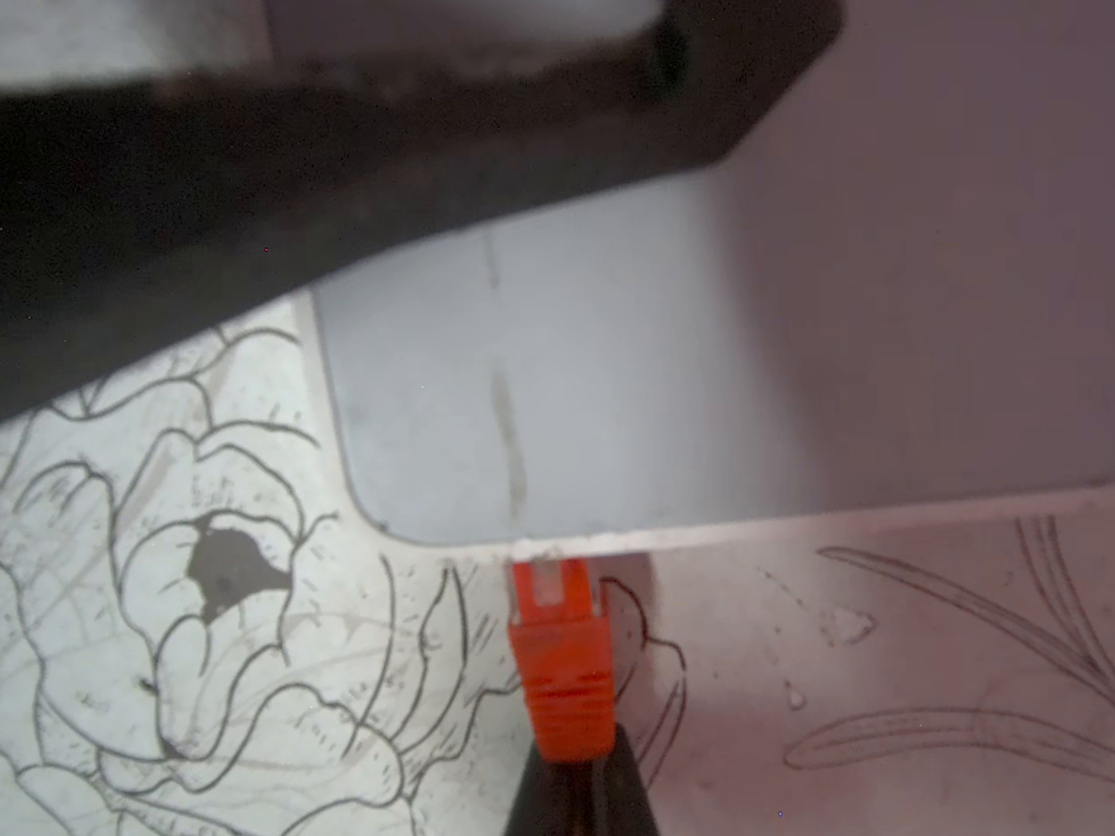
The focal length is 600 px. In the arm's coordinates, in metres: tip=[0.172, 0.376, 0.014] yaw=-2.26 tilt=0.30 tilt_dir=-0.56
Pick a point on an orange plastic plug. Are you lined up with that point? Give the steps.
Orange plastic plug: at (562, 658)
Spot straight below the gripper: (570, 748)
Error right in the picture ~ 0.000 m
Error up in the picture ~ 0.023 m
Picture right, in the arm's axes = (cos(yaw), sin(yaw)) = (cos(-2.26), sin(-2.26)) = (-0.636, -0.772)
Picture up, in the arm's axes = (-sin(yaw), cos(yaw)) = (0.772, -0.636)
Move = error right * picture right + error up * picture up = 0.000 * (-0.636, -0.772) + 0.023 * (0.772, -0.636) = (0.018, -0.015) m
Target = tip + move = (0.172, 0.376) + (0.018, -0.015) = (0.190, 0.361) m
Distance to move = sqrt(0.018**2 + (-0.015)**2) = 0.023 m
Lined up (within 0.02 m)? 0.023 >= 0.02, so no
